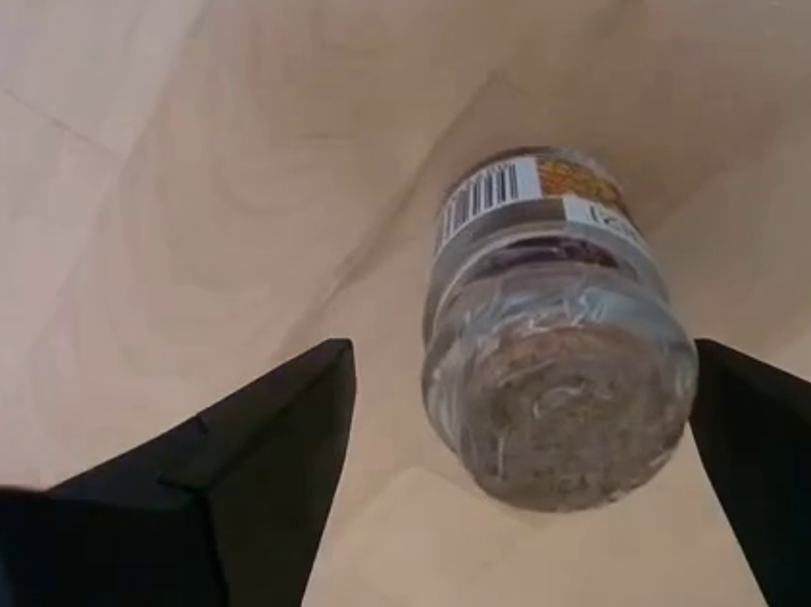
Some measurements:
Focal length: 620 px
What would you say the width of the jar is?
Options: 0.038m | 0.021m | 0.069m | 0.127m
0.038m
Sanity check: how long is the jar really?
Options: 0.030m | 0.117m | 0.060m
0.060m
